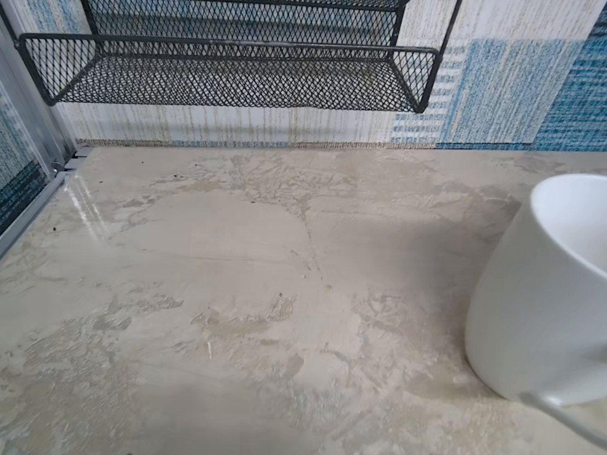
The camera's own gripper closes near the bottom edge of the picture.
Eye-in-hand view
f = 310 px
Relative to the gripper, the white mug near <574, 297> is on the right.
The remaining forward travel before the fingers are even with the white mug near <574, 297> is 3.9 centimetres.
